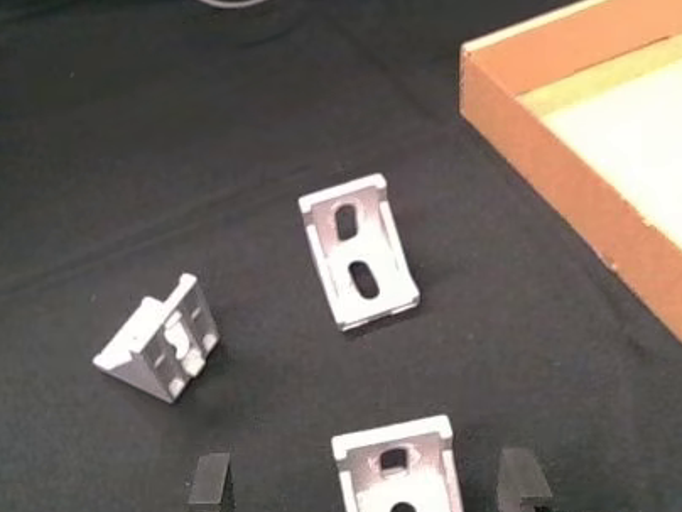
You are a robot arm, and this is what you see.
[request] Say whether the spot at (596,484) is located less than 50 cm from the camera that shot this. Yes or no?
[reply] yes
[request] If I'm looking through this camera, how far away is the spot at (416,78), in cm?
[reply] 37.4 cm, roughly.
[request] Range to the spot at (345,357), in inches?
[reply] It's 10.4 in away.
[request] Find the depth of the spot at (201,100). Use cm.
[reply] Close to 37.9 cm.
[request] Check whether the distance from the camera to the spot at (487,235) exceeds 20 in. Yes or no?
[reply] no
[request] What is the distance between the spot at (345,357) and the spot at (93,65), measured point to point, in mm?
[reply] That's roughly 271 mm.
